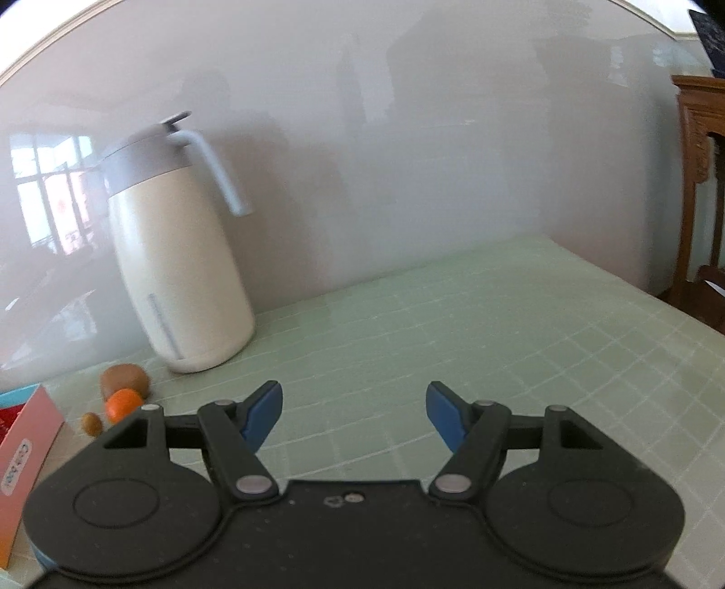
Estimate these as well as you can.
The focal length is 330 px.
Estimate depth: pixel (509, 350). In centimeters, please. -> 26.8 centimeters from the camera.
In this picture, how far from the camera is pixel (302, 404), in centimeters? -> Estimated at 26.6 centimeters.
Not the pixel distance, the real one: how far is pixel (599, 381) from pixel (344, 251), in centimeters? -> About 34.2 centimeters, straight-line.
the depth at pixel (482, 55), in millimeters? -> Estimated at 366 millimeters.
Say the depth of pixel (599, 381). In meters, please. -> Looks like 0.204 meters.
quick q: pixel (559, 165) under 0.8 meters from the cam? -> Yes
